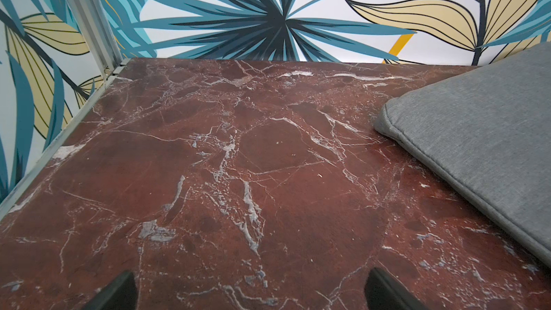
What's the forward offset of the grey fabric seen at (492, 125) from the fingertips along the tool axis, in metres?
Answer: 0.151 metres from the fingertips.
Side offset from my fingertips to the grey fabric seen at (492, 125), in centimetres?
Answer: 23.9 centimetres to the right, approximately.
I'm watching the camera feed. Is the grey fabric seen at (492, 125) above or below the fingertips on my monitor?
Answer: The grey fabric seen at (492, 125) appears above the fingertips in the image.
